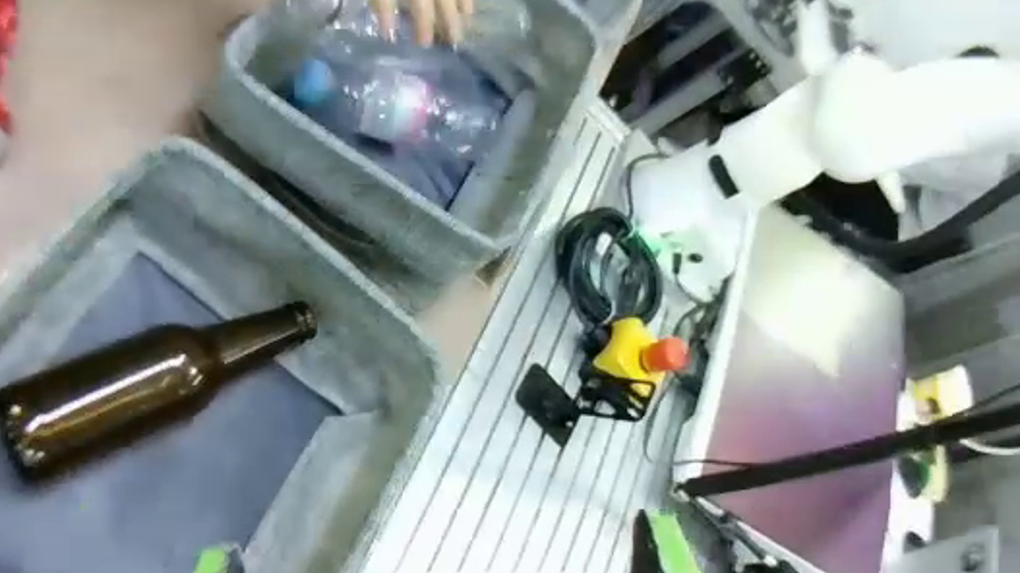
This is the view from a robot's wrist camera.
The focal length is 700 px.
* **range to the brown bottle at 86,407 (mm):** 330
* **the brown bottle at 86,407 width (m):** 0.05
